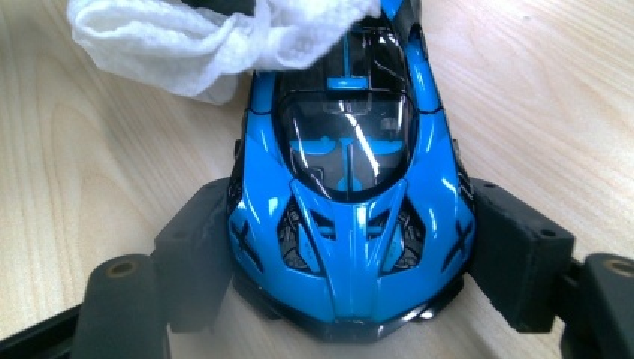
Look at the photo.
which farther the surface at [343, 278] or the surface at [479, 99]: the surface at [479, 99]
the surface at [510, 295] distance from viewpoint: 0.067 m
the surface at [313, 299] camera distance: 0.080 m
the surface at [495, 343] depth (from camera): 0.089 m
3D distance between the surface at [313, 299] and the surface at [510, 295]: 0.043 m
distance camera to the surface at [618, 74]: 0.141 m
